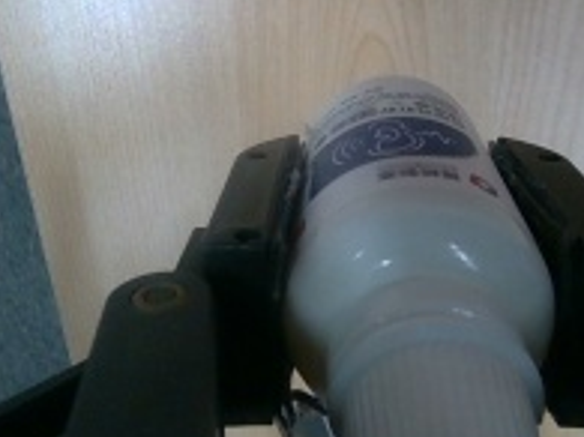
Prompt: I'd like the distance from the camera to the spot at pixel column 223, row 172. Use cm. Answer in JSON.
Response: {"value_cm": 23.9}

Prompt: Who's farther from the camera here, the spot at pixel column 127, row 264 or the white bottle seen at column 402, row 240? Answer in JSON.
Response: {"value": "spot at pixel column 127, row 264"}

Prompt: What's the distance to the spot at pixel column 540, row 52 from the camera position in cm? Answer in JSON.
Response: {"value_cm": 21.6}

